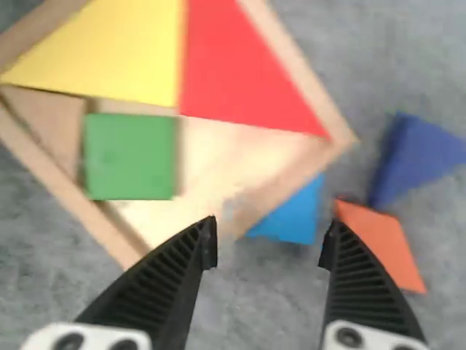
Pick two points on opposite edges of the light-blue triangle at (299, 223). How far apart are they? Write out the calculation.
Actual size ≈ 2.4 cm
Edges: (283, 202), (313, 241)
Size in pixels = √((313 − 283)² + (241 − 202)²) = 49 px
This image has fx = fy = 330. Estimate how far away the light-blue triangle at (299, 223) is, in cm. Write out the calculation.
Depth = focal length × actual size ÷ size in pixels = 330 × 2.4 ÷ 49 = 16.2 cm
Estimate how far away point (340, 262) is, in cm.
10.4
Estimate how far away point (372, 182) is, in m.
0.169
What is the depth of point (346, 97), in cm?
16.0
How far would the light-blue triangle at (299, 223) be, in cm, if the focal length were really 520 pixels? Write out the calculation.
Depth = focal length × actual size ÷ size in pixels = 520 × 2.4 ÷ 49 = 25.5 cm
